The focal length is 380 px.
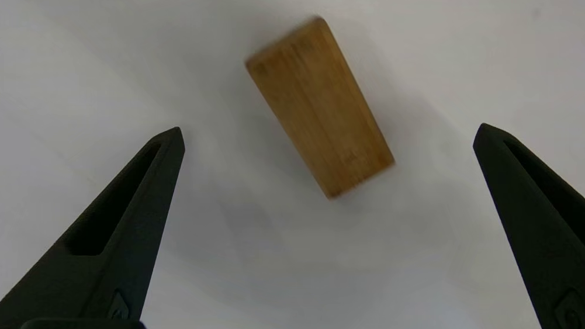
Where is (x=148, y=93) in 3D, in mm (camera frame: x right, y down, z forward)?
(-60, -30, 157)

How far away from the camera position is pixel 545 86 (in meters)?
0.186

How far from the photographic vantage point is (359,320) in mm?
229

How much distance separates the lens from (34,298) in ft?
0.224

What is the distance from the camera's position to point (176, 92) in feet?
0.521

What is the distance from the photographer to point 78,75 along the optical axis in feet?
0.492

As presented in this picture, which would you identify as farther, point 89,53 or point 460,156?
point 460,156

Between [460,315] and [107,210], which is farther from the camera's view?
[460,315]

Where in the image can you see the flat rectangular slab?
[320,107]

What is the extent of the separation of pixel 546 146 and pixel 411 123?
82 mm

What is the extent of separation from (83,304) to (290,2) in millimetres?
129

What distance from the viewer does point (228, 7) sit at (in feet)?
0.489

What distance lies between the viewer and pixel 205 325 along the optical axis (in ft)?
0.693

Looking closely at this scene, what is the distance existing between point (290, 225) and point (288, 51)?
9.3 centimetres

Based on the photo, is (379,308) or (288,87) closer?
(288,87)

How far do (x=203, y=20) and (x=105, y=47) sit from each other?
0.040 meters

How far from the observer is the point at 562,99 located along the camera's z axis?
191mm

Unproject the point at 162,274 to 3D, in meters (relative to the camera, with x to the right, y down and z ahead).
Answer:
(-0.066, 0.056, 0.193)
